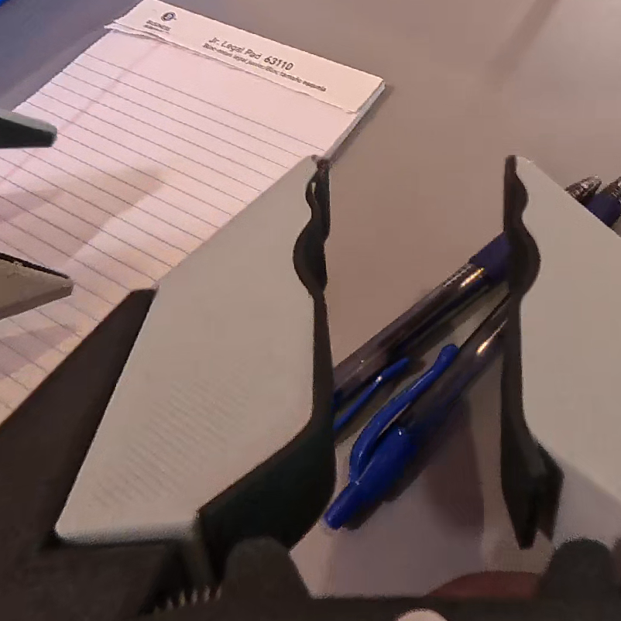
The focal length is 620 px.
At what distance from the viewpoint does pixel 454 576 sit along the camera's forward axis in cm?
16.0

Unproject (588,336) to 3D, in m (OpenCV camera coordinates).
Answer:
(0.038, 0.003, 0.081)

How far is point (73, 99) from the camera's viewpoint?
0.269m

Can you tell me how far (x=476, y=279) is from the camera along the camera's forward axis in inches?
7.24

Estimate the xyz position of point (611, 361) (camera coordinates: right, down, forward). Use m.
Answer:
(0.040, 0.007, 0.077)

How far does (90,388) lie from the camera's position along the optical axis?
8.5 centimetres

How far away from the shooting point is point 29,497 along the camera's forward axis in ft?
0.245

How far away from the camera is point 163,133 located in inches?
9.83

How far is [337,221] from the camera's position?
215mm

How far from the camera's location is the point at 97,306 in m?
0.218

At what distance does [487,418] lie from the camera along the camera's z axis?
0.174m
